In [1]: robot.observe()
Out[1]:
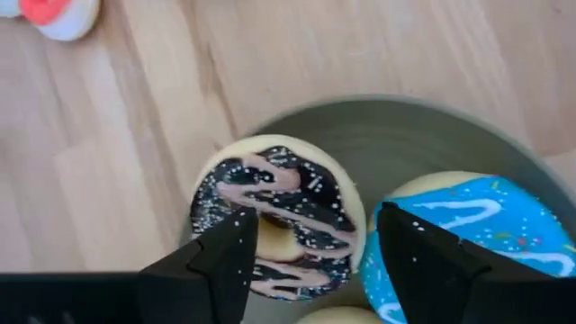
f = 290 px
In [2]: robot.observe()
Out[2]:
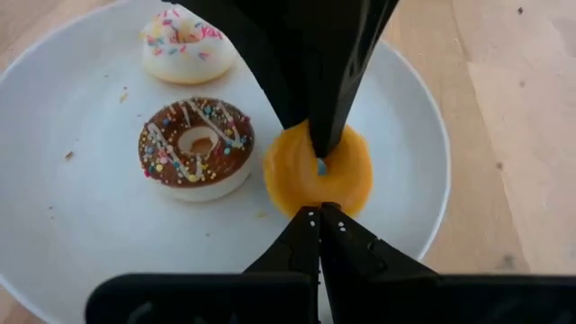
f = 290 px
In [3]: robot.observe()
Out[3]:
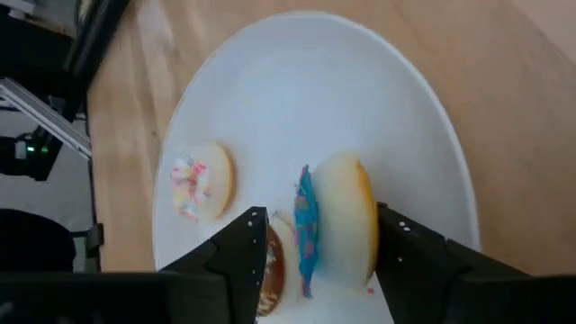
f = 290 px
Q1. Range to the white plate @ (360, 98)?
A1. 118 mm.

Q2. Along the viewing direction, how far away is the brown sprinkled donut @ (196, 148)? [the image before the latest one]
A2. 120 mm.

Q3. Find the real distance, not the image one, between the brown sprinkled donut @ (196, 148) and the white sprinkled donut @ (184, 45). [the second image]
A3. 59 mm.

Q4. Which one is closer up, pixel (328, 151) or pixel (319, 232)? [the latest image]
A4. Pixel (319, 232).

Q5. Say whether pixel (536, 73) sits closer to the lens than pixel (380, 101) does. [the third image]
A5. Yes.

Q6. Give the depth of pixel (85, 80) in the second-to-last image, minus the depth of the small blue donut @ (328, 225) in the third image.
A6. 47 mm.

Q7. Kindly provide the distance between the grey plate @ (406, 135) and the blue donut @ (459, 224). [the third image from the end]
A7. 50 mm.

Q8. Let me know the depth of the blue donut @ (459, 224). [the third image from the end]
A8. 115 mm.

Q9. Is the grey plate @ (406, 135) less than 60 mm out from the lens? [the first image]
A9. No.

